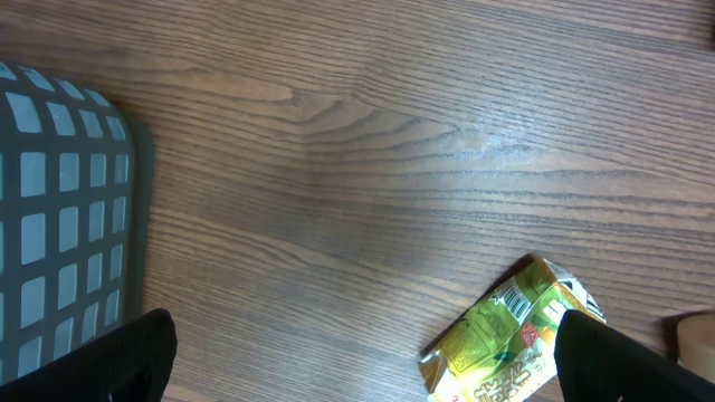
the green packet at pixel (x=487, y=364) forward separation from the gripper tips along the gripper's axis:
10.9 cm
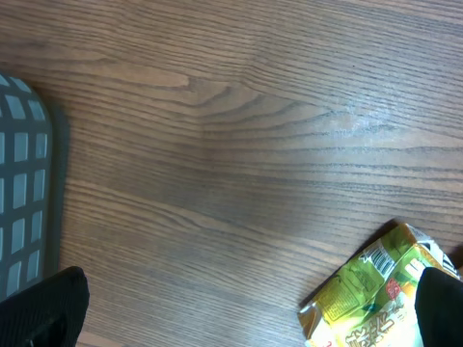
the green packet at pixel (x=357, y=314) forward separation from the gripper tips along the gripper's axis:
11.0 cm
